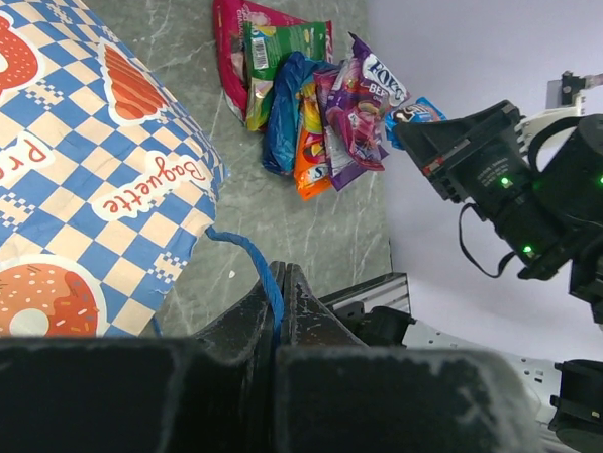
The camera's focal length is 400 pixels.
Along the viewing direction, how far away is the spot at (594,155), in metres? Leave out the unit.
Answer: 0.258
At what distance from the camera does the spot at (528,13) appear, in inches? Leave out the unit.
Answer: 26.9
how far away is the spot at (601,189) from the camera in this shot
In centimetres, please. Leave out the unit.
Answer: 26.7
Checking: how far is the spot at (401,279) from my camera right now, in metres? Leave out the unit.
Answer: 0.883
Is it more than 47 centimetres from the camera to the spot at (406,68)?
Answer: Yep
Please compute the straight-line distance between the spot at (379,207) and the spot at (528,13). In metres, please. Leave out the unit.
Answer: 0.436
